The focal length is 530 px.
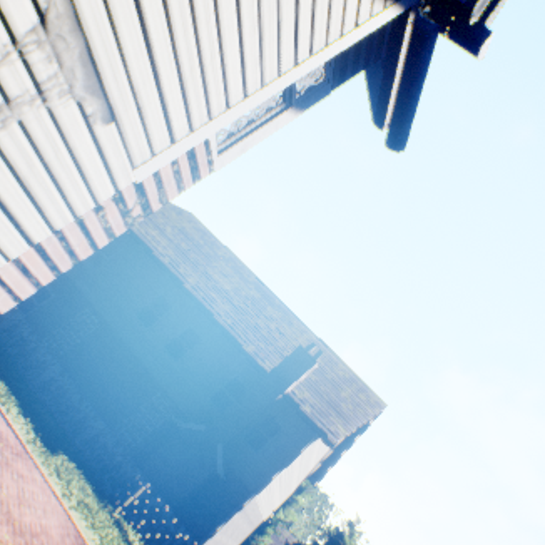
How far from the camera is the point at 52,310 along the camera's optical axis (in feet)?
76.2

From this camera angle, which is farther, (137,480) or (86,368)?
(86,368)

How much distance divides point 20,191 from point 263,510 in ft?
80.2

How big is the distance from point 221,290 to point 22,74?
22.7 metres

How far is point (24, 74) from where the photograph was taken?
9.14 ft

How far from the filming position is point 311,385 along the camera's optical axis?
2280cm

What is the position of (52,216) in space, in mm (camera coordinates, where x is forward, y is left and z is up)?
(3527, 1411, 345)

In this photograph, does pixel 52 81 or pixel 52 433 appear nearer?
pixel 52 81

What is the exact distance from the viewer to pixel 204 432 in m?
19.9

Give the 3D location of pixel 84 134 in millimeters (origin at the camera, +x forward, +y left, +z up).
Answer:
(3279, 1111, 802)

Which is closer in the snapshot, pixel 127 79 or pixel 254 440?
pixel 127 79

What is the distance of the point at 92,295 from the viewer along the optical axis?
2357 cm

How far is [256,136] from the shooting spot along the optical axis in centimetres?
544

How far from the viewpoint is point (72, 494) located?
13489mm

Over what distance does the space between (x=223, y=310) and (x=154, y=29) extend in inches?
821

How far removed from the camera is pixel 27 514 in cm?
998

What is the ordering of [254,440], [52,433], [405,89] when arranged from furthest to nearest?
1. [254,440]
2. [52,433]
3. [405,89]

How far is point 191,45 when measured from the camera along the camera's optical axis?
11.2ft

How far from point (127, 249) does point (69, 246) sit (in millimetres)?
20658

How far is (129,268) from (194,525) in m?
11.3

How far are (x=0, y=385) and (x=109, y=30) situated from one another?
1443cm

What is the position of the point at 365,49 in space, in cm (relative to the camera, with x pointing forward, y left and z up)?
(577, -98, 232)

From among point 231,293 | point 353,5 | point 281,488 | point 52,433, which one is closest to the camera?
point 353,5
